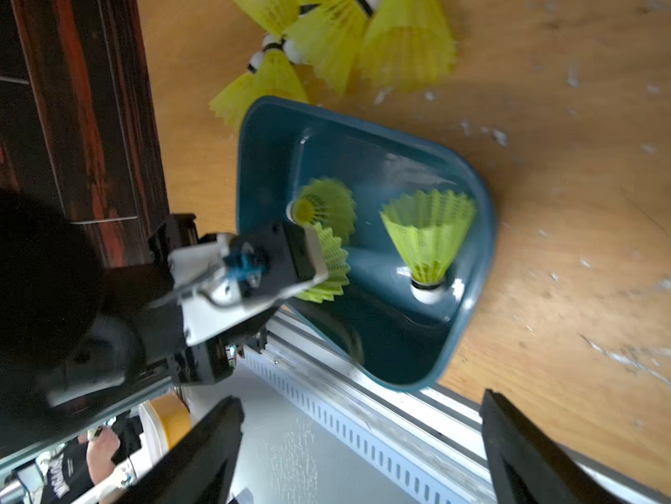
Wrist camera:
closer: the spot at 112,469 or the spot at 378,486 - the spot at 378,486
estimated 3D distance, the spot at 112,469 to the spot at 378,486 - 139.0 centimeters
the spot at 484,472 range from camera - 23.2 centimeters
farther from camera (the spot at 593,326 vs the spot at 62,159) - the spot at 62,159
the spot at 550,153 z distance from camera - 16.5 centimeters
